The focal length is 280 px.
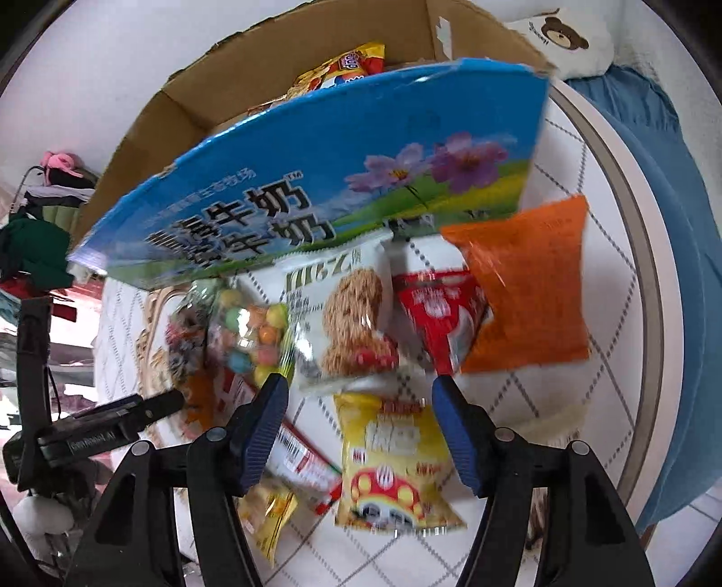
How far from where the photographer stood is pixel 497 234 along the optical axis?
136 mm

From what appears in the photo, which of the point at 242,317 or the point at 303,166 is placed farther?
the point at 242,317

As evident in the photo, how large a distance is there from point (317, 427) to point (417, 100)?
0.182m

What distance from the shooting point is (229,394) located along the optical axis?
0.645 feet

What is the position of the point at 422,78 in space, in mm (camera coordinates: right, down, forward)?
(18, -67, 61)

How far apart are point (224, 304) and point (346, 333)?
4.28 inches

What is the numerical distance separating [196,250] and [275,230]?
63 mm

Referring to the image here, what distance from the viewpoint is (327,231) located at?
15.5 centimetres

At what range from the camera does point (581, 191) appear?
13.1cm

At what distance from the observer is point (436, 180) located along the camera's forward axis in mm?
112

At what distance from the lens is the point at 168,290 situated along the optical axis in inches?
9.48

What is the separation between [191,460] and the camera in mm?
65

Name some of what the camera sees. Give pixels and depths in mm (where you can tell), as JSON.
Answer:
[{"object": "small red packet", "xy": [442, 316], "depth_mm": 146}, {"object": "orange packet", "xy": [528, 285]}, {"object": "yellow mushroom packet", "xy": [393, 456]}, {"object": "white cookie packet", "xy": [343, 316], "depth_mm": 149}, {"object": "cardboard box", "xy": [316, 181], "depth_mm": 110}, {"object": "yellow noodle packet", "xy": [348, 68], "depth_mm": 172}]

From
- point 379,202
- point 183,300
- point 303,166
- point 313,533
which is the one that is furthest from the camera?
point 183,300

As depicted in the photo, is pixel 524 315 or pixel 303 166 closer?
pixel 303 166

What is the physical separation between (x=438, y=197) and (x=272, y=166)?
0.078 m

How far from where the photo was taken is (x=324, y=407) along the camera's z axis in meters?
0.169

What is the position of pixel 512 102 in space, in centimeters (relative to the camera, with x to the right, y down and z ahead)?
(5.1, -6.7, 6.5)
